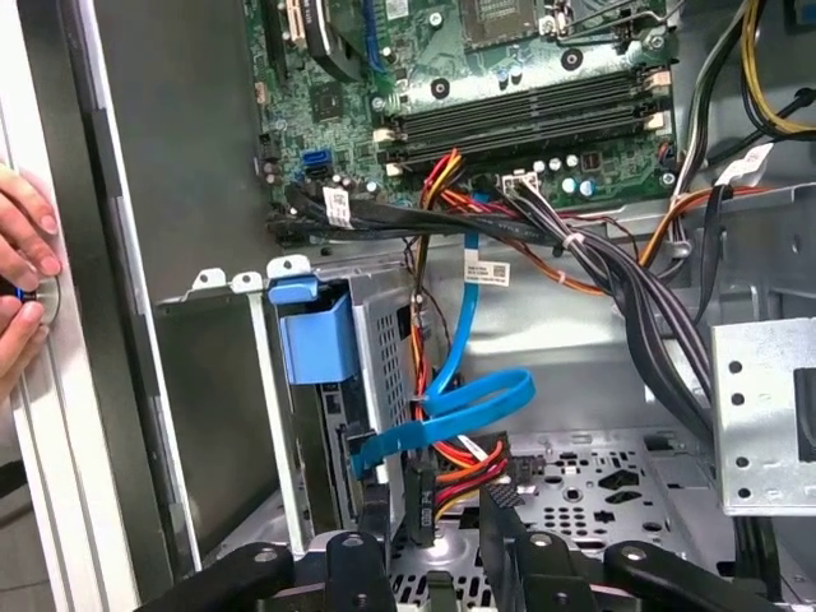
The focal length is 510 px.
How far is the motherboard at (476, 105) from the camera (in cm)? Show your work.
Real size ≈ 24.3 cm
Edge pixels: (258, 105), (672, 105)
Size in the image = 672 − 258 = 414 px
Distance = focal length × real size / size in the image = 510 × 24.3 / 414 = 29.9 cm
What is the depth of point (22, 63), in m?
0.390
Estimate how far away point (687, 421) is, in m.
0.186
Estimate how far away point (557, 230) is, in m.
0.233
